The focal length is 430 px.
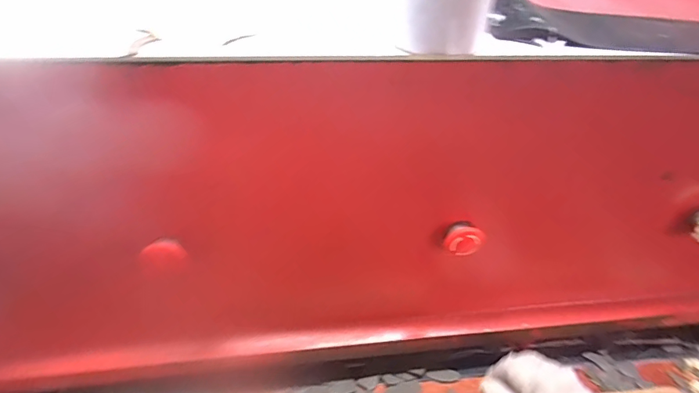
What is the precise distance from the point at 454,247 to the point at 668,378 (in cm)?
40.0

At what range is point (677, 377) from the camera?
58.6cm

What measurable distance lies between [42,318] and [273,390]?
0.875 feet

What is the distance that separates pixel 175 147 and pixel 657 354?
0.714 m

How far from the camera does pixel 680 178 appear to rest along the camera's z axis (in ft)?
1.690

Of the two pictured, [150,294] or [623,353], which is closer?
[150,294]

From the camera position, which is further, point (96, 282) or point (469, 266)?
point (469, 266)

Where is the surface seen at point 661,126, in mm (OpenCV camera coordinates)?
(344, -77, 468)

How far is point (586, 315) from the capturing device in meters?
0.559

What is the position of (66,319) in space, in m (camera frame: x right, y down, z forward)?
(-0.295, 0.128, 0.467)

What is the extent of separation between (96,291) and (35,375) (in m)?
0.100

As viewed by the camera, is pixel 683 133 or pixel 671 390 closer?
pixel 683 133

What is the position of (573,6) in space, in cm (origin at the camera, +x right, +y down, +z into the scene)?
(30.3, -25.7, 57.0)

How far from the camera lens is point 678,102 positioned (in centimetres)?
42.2

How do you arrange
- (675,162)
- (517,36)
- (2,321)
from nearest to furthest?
(517,36) < (2,321) < (675,162)

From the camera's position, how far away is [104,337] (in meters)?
0.484

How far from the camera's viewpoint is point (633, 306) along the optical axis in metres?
0.568

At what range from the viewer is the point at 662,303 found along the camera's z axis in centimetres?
57.2

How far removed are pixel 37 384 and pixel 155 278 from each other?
156mm

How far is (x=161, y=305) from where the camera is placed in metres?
0.509

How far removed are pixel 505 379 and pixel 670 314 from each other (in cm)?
26.7

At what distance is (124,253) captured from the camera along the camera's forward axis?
502 millimetres

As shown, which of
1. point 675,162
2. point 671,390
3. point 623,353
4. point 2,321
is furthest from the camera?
point 623,353
